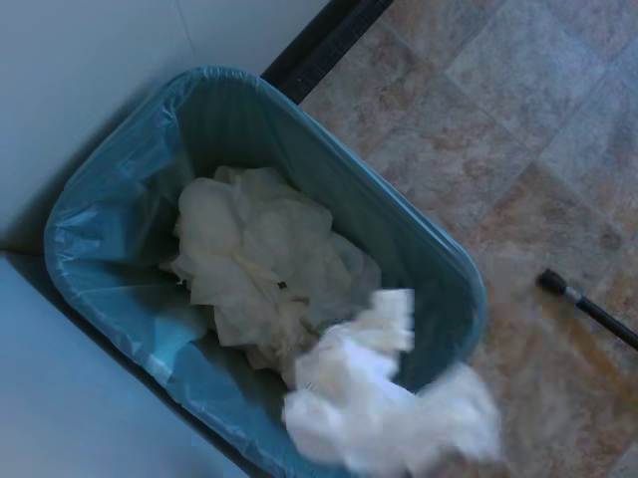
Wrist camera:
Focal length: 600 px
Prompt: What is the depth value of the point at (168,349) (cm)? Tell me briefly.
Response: Around 56.5 cm.

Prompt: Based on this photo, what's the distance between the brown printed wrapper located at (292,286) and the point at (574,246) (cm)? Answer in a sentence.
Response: I can't spot any brown printed wrapper.

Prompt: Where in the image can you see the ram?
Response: I don't see the ram anywhere in the frame.

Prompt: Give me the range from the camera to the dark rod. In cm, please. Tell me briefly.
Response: Estimated at 91.0 cm.

